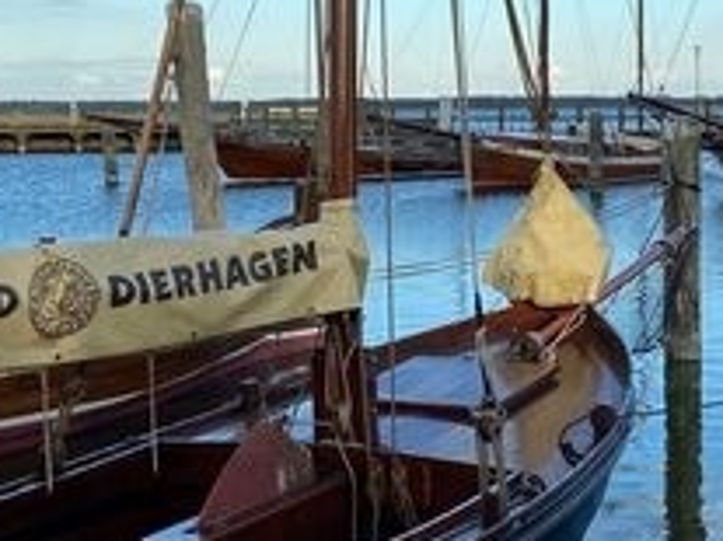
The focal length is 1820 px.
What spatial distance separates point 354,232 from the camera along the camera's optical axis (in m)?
10.2

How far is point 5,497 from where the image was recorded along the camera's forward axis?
9858 mm

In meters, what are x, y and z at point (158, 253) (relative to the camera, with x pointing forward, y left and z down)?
(9.20, 0.99, -0.09)

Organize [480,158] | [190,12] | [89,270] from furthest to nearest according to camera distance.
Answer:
[480,158], [190,12], [89,270]

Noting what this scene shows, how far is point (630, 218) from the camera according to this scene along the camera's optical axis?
49.2 metres

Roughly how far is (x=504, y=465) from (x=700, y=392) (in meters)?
8.91

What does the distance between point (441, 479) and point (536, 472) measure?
0.56 m

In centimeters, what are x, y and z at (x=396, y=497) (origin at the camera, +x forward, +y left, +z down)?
(1037, -20, 128)

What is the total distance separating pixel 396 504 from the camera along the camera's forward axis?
1037 centimetres

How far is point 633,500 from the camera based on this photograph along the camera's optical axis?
14.8m

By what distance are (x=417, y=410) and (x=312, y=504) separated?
277 cm

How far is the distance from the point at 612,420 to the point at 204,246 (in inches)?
155

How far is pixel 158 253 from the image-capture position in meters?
9.20

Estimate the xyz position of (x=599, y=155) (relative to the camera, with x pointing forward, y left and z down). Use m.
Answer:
(61.09, -8.02, -3.89)

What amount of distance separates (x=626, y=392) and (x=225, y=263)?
466cm

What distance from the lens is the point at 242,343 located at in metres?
19.1

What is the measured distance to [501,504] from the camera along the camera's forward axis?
32.3ft

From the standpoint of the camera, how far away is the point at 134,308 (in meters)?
9.04

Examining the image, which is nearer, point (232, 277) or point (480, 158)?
point (232, 277)

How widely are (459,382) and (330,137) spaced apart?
3786 millimetres

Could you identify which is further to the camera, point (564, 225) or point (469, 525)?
point (564, 225)

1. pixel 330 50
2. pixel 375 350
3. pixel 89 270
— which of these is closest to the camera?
pixel 89 270

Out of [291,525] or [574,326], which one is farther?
[574,326]
